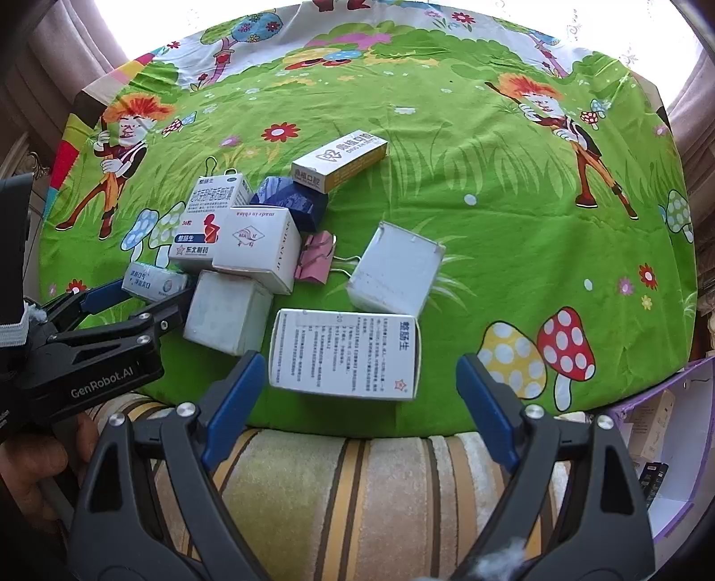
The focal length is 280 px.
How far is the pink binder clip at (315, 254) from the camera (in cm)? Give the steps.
Physical size ≈ 3.4 cm
Endpoints: (309, 282), (322, 231)
Size in pixels = √((322 - 309)² + (282 - 231)²) = 53 px
Depth = focal length × physical size / size in pixels = 280 × 3.4 / 53 = 18.0 cm
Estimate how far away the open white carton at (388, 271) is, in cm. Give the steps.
Physical size ≈ 4.0 cm
Endpoints: (360, 259), (430, 289)
Size in pixels = √((430 - 360)² + (289 - 259)²) = 76 px
Depth = focal length × physical size / size in pixels = 280 × 4.0 / 76 = 14.7 cm
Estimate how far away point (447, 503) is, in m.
0.09
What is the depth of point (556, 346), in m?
0.15
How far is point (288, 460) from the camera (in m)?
0.12
